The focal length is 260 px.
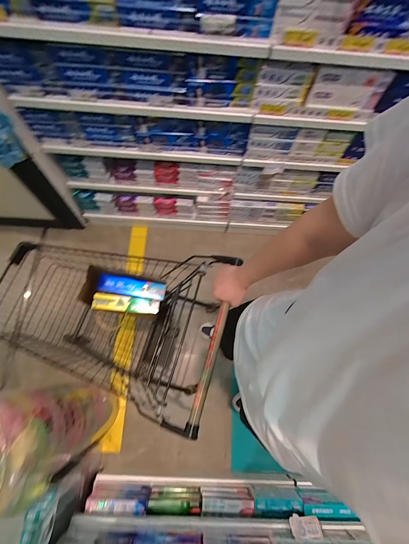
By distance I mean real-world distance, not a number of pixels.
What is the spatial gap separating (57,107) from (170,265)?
2.609 ft

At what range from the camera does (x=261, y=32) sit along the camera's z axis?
2.585 ft

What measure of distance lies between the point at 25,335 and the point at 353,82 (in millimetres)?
1539

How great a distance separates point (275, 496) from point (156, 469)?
53.8 centimetres

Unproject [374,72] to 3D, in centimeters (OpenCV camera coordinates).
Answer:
(58.2, -68.6, 89.0)

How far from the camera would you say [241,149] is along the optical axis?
3.767 ft

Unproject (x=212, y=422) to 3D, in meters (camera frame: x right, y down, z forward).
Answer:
(0.044, 0.786, 1.346)

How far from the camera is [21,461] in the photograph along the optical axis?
0.595 metres

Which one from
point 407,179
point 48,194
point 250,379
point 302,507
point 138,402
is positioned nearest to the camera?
point 407,179

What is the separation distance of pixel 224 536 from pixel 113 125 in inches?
62.28

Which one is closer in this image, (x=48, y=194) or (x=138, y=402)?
(x=138, y=402)

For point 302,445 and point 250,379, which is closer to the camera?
point 302,445

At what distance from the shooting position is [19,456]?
0.595 metres

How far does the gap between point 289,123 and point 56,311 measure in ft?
4.074

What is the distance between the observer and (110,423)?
4.046 feet

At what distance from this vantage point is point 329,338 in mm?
299

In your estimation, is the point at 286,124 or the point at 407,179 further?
the point at 286,124

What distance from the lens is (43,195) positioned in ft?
4.517

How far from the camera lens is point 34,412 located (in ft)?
2.264

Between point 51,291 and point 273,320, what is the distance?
0.970 m

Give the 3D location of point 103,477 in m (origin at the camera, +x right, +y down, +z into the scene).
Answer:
(-0.440, 0.893, 1.124)

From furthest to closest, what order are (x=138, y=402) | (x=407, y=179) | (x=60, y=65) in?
1. (x=60, y=65)
2. (x=138, y=402)
3. (x=407, y=179)

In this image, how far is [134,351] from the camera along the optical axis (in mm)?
1153
